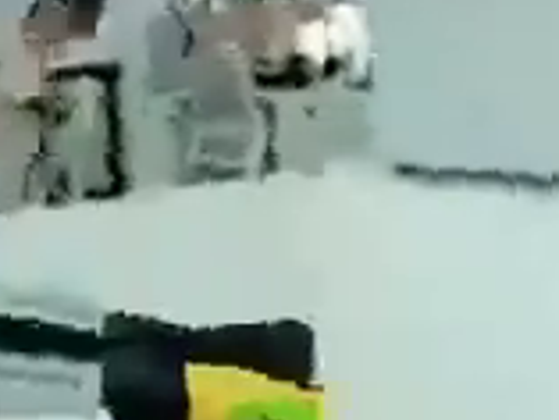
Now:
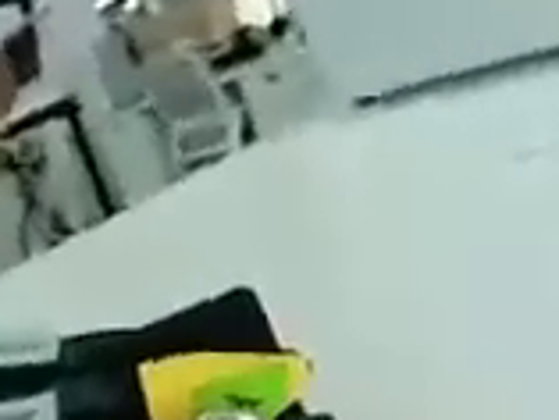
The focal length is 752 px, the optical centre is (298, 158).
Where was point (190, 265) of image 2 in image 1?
[215, 271]
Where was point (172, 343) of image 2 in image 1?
[224, 353]
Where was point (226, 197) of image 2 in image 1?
[262, 216]
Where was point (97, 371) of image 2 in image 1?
[148, 359]
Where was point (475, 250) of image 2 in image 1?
[497, 358]
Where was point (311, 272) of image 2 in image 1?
[332, 322]
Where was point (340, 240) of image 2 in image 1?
[365, 301]
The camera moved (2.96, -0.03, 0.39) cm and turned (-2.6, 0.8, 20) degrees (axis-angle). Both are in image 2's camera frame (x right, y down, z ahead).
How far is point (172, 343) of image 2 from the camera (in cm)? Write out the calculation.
Same point in image 1: (224, 353)
Lens distortion: too large to triangulate
Depth ≈ 19.1 cm
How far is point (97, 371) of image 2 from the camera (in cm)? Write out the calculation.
Same point in image 1: (148, 359)
Lens distortion: too large to triangulate
Depth ≈ 18.6 cm
